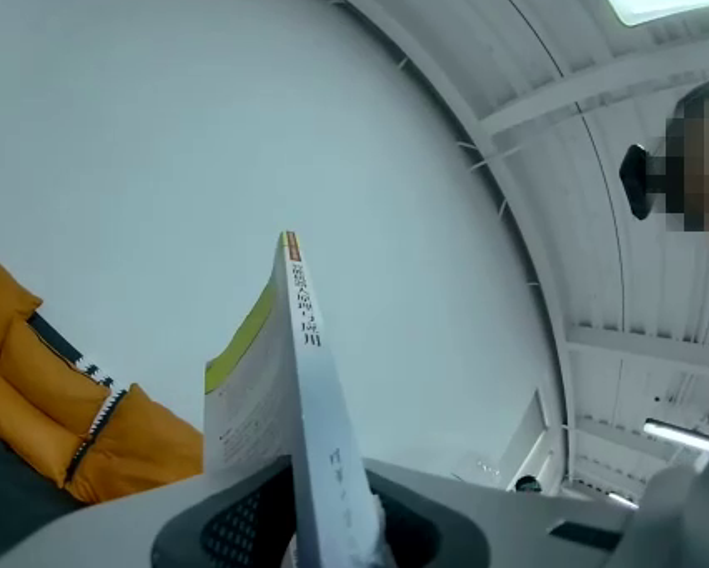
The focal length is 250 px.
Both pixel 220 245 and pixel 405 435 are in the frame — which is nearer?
pixel 220 245

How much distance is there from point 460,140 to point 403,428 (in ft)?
5.993

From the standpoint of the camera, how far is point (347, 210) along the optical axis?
1057 millimetres

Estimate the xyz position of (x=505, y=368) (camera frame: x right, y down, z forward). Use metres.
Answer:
(1.193, 0.613, 1.776)

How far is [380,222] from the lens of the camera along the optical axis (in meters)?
1.147

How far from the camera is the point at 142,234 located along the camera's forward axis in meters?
0.637

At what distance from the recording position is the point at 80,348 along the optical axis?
49.4 centimetres

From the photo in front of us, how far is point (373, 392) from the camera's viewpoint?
108.2 cm

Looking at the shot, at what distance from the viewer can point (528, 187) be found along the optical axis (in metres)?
1.513

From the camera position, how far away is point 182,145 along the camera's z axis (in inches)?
28.16

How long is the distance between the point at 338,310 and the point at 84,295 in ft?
3.005

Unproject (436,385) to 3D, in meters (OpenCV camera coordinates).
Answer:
(0.476, 0.552, 1.320)

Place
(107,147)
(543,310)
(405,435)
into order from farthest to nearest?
(543,310)
(405,435)
(107,147)

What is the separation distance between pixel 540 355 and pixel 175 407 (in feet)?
9.667

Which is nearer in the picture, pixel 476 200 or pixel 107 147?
pixel 107 147

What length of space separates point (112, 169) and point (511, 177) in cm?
205.3

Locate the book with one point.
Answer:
(307, 385)

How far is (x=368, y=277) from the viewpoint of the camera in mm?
1099
